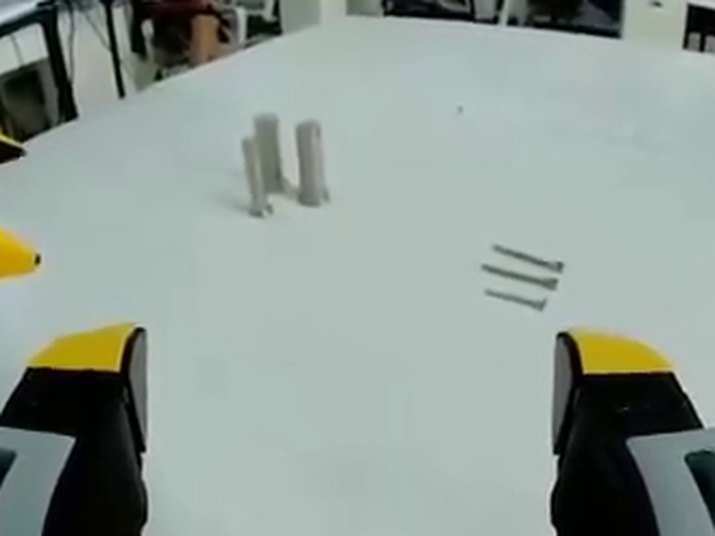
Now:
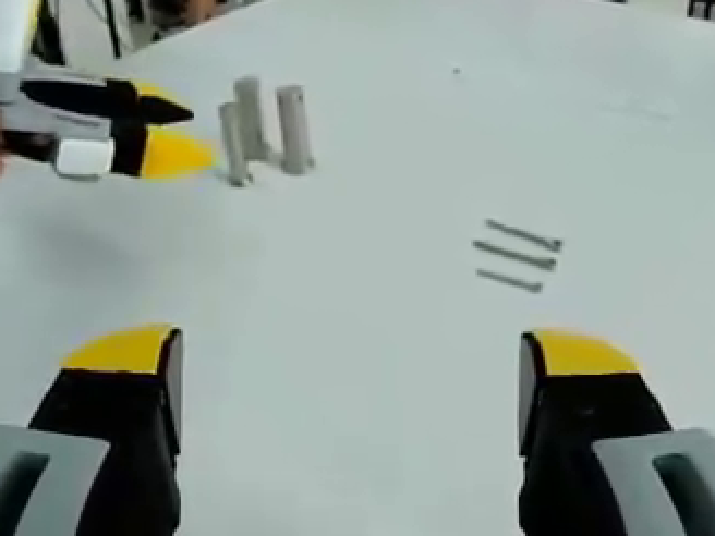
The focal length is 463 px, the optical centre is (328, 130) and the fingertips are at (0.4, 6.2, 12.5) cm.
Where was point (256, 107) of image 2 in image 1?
[275, 142]
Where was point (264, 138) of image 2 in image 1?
[282, 172]
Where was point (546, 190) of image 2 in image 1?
[546, 217]
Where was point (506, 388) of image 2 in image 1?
[525, 395]
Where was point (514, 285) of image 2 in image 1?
[520, 303]
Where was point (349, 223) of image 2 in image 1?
[365, 249]
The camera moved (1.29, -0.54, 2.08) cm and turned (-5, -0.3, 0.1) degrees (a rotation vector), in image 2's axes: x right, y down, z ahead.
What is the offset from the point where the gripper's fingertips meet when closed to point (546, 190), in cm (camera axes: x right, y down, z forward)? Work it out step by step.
Match in image 1: (546, 217)
Lens distortion: too large to triangulate
Depth ≈ 30.3 cm
Right of the camera ≈ 15.5 cm
Down from the camera ≈ 4.3 cm
Offset = (right, down, depth) − fingertips = (15.5, 4.3, 30.3) − (0.4, 6.2, 12.5) = (15.1, -1.9, 17.8) cm
Between the fingers? no
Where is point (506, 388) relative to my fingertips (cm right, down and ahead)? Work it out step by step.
Match in image 1: (525, 395)
Lens distortion: too large to triangulate
Depth ≈ 17.5 cm
Right of the camera ≈ 8.1 cm
Down from the camera ≈ 11.7 cm
Offset = (right, down, depth) − fingertips = (8.1, 11.7, 17.5) − (0.4, 6.2, 12.5) = (7.7, 5.5, 5.0) cm
Between the fingers? no
